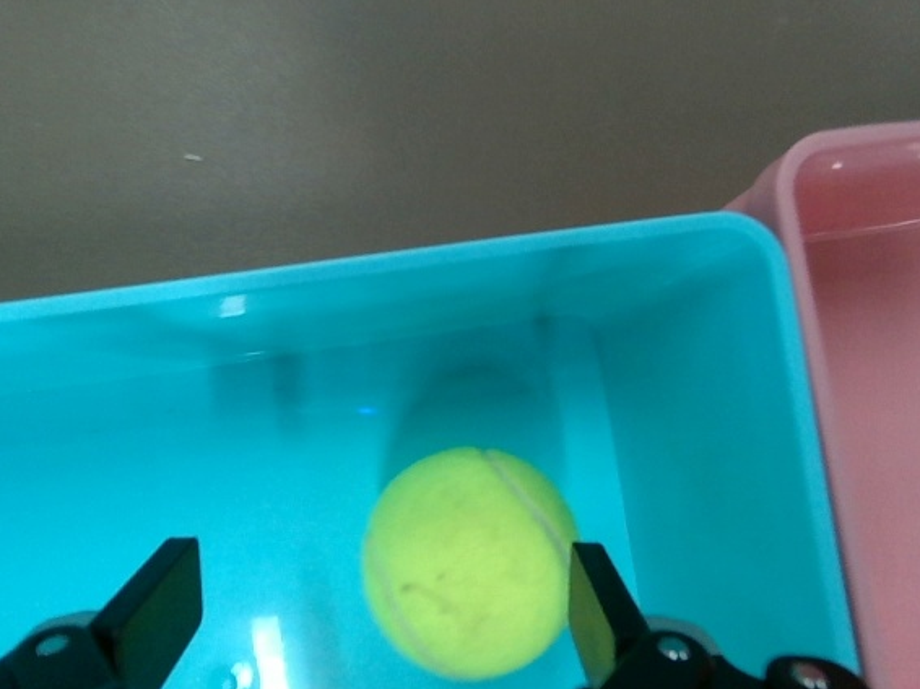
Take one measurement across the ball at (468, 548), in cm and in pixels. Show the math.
True size ~ 6.2 cm
Edge pixels: (454, 678), (480, 449)
Size in the image = sqrt((480 - 454)**2 + (678 - 449)**2) = 230 px
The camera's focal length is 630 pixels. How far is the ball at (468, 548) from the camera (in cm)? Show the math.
Depth = focal length * true size / size in the image = 630 * 6.2 / 230 = 17.0 cm
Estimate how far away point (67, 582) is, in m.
0.210
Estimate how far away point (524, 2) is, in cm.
24.3
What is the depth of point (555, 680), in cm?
21.8
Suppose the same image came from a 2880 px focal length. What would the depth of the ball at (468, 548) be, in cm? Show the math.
Depth = focal length * true size / size in the image = 2880 * 6.2 / 230 = 77.6 cm
